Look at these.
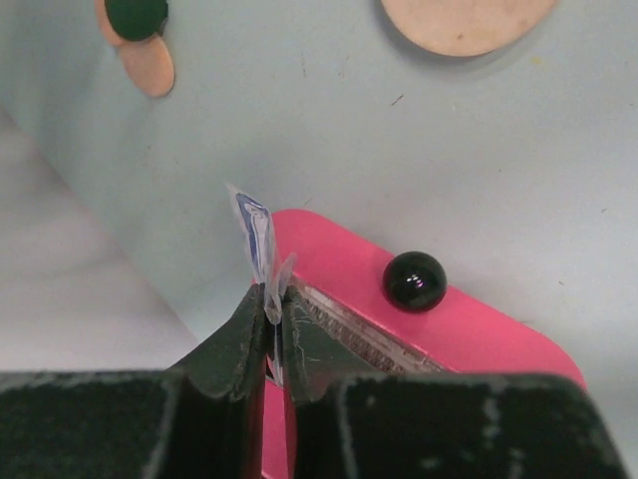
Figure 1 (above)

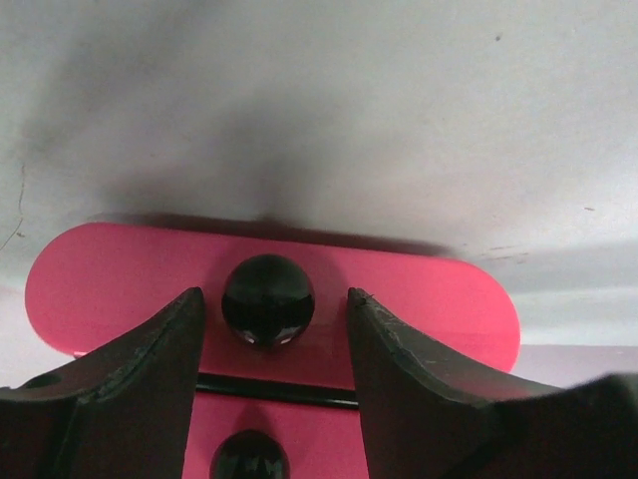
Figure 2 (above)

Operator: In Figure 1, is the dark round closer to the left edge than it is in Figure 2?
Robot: no
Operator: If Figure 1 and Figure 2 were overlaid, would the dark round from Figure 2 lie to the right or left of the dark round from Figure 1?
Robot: left
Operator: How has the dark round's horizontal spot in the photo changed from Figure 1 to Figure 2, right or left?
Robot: left
